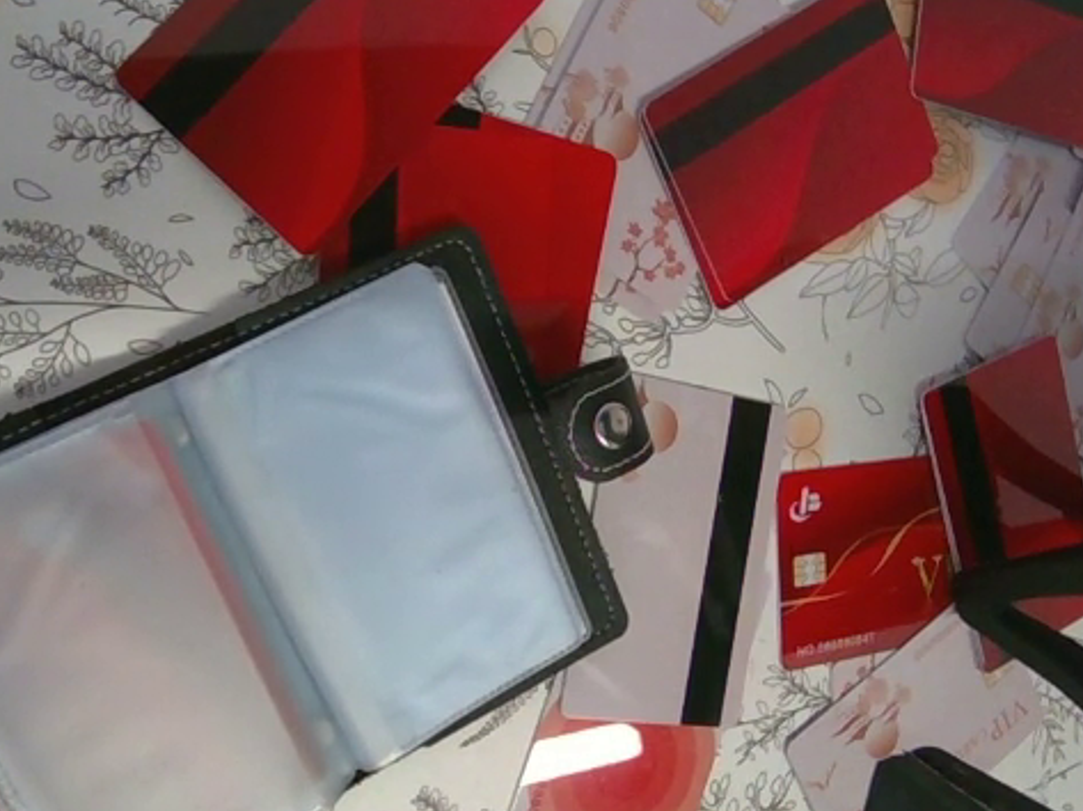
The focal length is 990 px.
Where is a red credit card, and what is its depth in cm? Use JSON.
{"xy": [303, 69], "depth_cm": 21.0}
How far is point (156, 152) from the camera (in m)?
0.202
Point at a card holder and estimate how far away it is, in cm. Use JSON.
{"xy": [209, 583], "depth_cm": 19.8}
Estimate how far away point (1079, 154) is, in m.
0.295
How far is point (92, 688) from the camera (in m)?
0.189
